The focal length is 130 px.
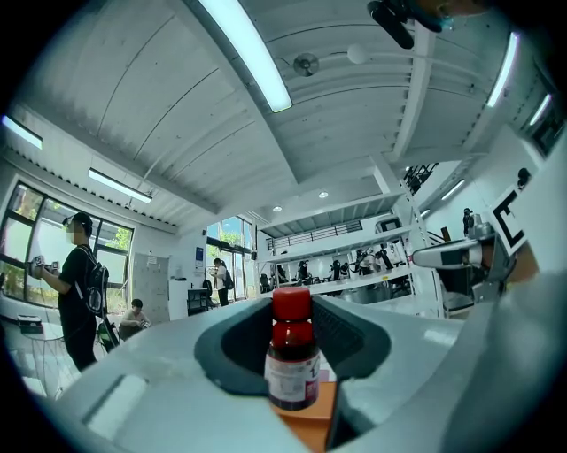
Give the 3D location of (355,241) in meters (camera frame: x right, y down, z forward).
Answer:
(0.684, 0.121, 1.245)

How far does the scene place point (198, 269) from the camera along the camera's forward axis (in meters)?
3.654

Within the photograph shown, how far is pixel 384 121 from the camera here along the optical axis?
126.2 centimetres

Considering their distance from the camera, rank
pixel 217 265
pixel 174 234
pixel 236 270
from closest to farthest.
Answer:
pixel 217 265 < pixel 174 234 < pixel 236 270

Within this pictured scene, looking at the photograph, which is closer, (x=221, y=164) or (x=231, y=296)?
(x=221, y=164)

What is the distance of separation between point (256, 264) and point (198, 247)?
3.444 meters

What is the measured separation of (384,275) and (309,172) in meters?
1.900

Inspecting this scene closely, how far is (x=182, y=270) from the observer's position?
3166 millimetres

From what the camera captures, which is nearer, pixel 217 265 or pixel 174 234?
pixel 217 265

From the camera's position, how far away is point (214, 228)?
193.67 inches

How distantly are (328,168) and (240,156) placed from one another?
1405 mm

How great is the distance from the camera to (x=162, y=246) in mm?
2778

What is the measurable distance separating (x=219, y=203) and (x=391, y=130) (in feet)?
11.117

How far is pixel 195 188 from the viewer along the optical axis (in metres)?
2.089

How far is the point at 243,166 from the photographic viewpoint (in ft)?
6.174

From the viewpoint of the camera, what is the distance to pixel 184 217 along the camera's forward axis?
9.634 ft

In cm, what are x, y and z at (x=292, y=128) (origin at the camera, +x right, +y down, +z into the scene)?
(7.0, -123.0, 140.7)
